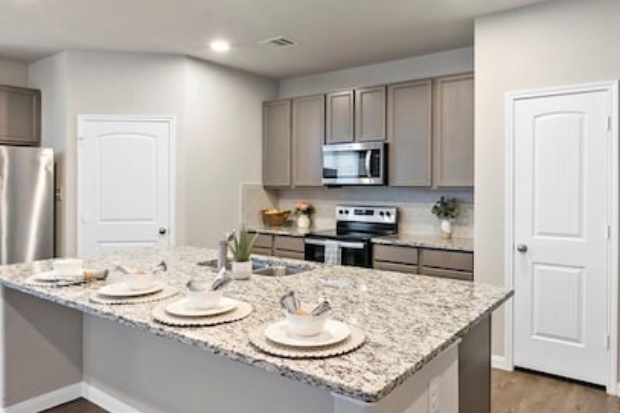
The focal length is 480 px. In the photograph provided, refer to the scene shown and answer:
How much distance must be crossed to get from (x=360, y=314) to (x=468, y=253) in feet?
7.16

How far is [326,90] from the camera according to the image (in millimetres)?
5409

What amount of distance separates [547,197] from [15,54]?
4866mm

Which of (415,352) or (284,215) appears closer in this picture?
(415,352)

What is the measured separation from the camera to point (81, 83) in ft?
14.7

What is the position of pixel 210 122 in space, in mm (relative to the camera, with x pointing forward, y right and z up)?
(4925, -1005, 865)

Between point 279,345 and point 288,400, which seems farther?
point 288,400

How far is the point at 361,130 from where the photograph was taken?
4.72 m

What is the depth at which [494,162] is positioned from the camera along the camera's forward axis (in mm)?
3400

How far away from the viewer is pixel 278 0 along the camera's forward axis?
10.5 feet

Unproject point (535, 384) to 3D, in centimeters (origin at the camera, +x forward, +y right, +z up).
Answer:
(313, 149, -117)

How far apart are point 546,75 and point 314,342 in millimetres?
2684

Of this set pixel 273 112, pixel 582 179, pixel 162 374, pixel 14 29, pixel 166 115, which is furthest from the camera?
pixel 273 112

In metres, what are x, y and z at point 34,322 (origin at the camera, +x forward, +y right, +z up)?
(2.85, -1.56, -0.65)

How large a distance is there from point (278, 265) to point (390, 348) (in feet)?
4.84

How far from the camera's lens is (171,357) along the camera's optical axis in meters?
2.44

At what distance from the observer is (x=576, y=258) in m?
3.08

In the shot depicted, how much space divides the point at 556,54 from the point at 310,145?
2678 millimetres

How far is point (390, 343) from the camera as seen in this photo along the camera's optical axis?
1464 millimetres

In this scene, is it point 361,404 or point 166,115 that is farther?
point 166,115

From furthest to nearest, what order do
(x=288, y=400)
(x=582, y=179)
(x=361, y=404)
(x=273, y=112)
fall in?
1. (x=273, y=112)
2. (x=582, y=179)
3. (x=288, y=400)
4. (x=361, y=404)

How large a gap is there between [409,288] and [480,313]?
0.44 metres

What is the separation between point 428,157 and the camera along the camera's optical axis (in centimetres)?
425
